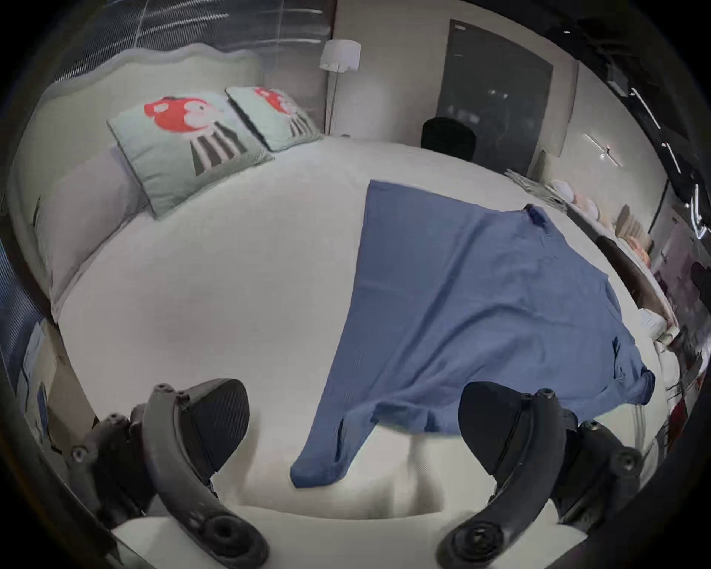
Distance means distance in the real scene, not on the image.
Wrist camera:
**How far from the spot at (485, 225) is the spot at (402, 408)? Use a full sentence.**
The distance separating the spot at (402, 408) and the spot at (485, 225) is roughly 35.3 centimetres.

**I want to know how far the spot at (307, 302) is from the camera. Use a full sentence.**
The range from the camera to the spot at (307, 302) is 19.6 centimetres.

**need distance the spot at (307, 302) to the spot at (290, 155)
Use a full sentence.**
As the crow flies, the spot at (307, 302) to the spot at (290, 155) is 64.5 centimetres.

**Depth estimate for the spot at (290, 155), please. Use a full sentence.**
The camera's distance to the spot at (290, 155) comes out to 61.3 centimetres.

**What is the depth value of the spot at (402, 408)? Use a full sentence.**
The camera is separated from the spot at (402, 408) by 13.0 centimetres.

**closer one? the spot at (528, 343) / the spot at (273, 129)
Use a full sentence.**
Between the spot at (528, 343) and the spot at (273, 129), the one closer to the camera is the spot at (528, 343).

**Give me the direct distance from the spot at (273, 129) to the spot at (528, 343). Use a full sentence.**
The distance from the spot at (273, 129) to the spot at (528, 343) is 96.6 centimetres.

